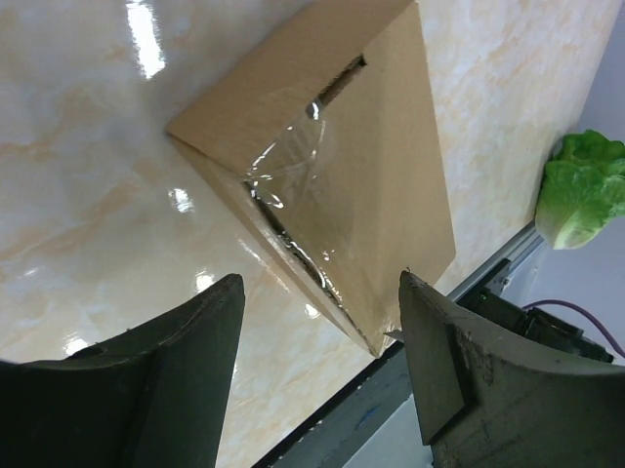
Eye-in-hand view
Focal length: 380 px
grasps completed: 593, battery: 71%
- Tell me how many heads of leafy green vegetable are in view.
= There is one.
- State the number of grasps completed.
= 593 grasps
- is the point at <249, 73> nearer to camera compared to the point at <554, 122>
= yes
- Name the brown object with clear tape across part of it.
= It is a cardboard box.
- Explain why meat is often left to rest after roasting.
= Resting lets the juices settle back through the meat, so less runs out when it is carved.
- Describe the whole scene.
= A taped cardboard box sits on a shiny, marble-patterned surface, with two dark gripper fingers reaching in from the bottom of the view. A leafy green vegetable is off to the right, near some black equipment with a thin purple cable.
